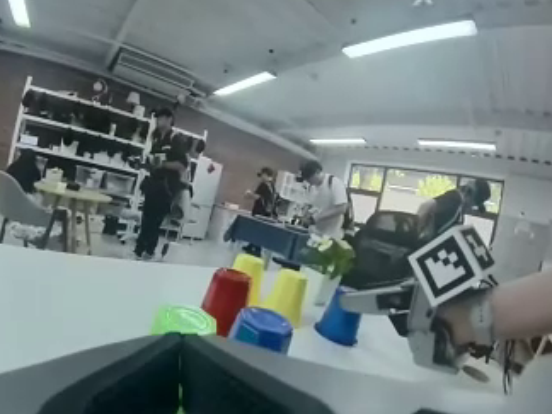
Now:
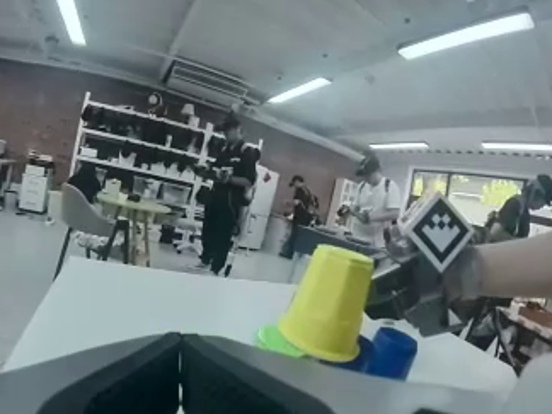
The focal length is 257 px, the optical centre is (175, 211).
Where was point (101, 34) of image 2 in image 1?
[47, 17]
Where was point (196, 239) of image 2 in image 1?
[139, 229]
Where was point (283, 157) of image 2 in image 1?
[227, 149]
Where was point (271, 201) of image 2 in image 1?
[215, 192]
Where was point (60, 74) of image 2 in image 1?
[1, 56]
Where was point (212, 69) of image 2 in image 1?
[159, 58]
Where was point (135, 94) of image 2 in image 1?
[79, 80]
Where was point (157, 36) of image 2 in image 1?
[105, 22]
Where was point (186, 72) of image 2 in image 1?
[133, 60]
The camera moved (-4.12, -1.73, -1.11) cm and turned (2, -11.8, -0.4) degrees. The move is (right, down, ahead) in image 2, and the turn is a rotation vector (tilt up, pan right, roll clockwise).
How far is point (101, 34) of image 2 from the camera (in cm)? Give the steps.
Match in image 1: (47, 17)
Lens distortion: too large to triangulate
Depth by eye ≈ 330.6 cm
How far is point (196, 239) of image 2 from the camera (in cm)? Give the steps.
Match in image 1: (139, 229)
Lens distortion: small
Corrected for the turn = (139, 229) rotated by (-2, 11.8, 0.4) degrees = (192, 238)
Shift in x = 192 − 196 = -4 px, too small to triangulate
Depth by eye ≈ 386.9 cm
